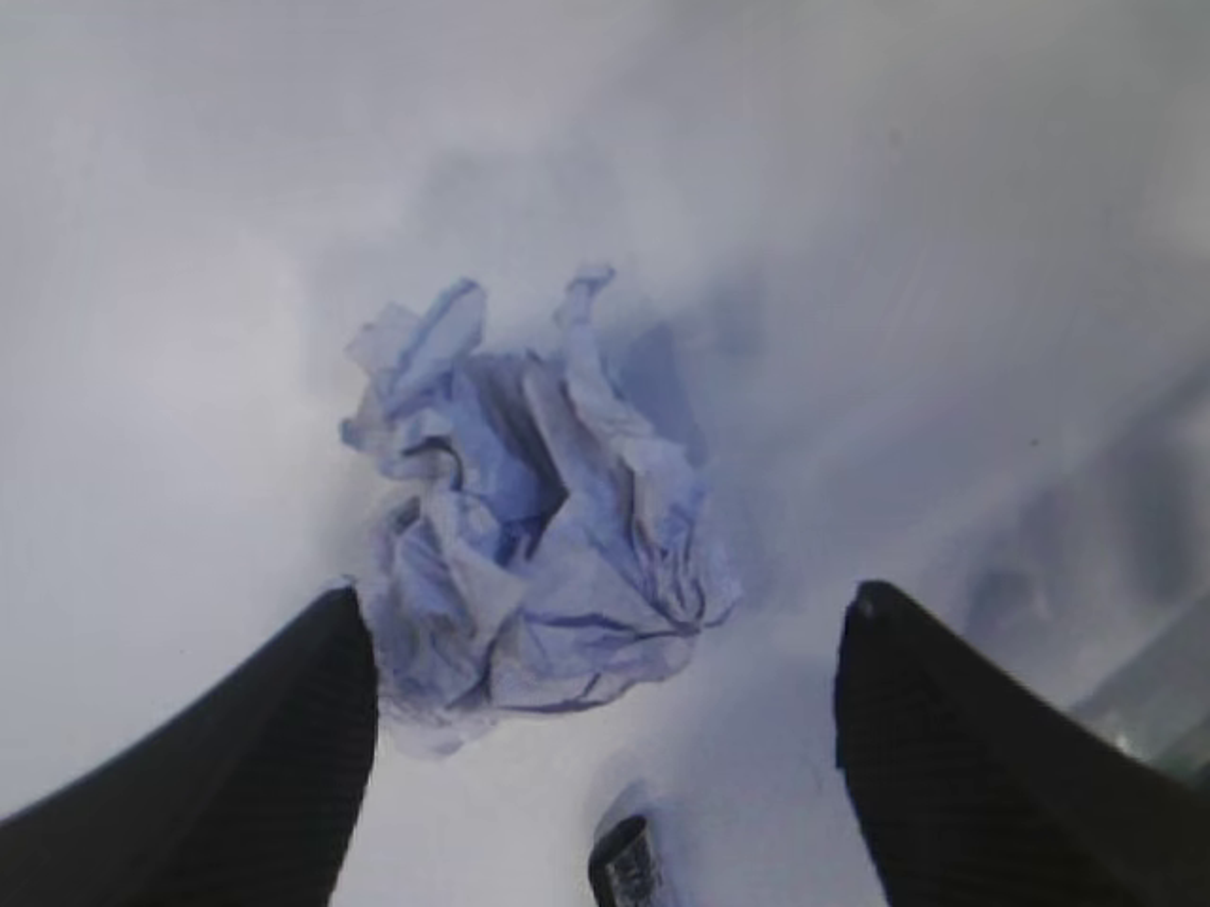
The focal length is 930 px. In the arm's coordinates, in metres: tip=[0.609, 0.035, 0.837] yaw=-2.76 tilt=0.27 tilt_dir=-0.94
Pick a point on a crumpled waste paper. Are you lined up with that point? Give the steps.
Crumpled waste paper: pixel (532, 550)
Going straight down, the gripper lands at: (601, 596)
Offset right in the image ≈ -0.009 m
Offset up in the image ≈ 0.007 m
Image right, in the arm's axes = (cos(yaw), sin(yaw)) = (cos(-2.76), sin(-2.76)) = (-0.928, -0.372)
Image up, in the arm's axes = (-sin(yaw), cos(yaw)) = (0.372, -0.928)
Move = offset right × image right + offset up × image up = -0.009 × (-0.928, -0.372) + 0.007 × (0.372, -0.928) = (0.011, -0.003) m
Target = tip + move = (0.609, 0.035) + (0.011, -0.003) = (0.620, 0.032) m
Distance to move = √(0.011² + (-0.003)²) = 0.011 m
Lined up (within 0.02 m)? 0.011 < 0.02, so yes
